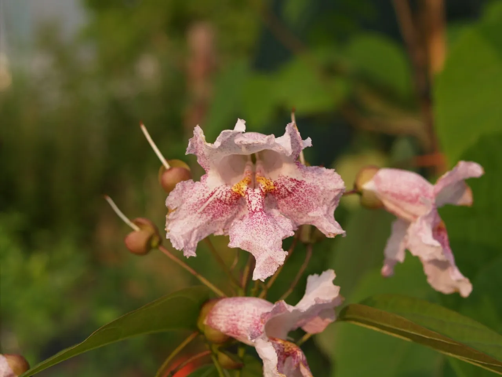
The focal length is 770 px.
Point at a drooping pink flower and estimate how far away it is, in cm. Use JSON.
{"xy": [253, 194], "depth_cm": 17.0}
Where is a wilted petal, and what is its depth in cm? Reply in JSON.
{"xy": [261, 235], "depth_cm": 16.2}
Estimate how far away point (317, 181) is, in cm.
17.0
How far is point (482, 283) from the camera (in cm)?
22.7
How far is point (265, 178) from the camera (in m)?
0.175
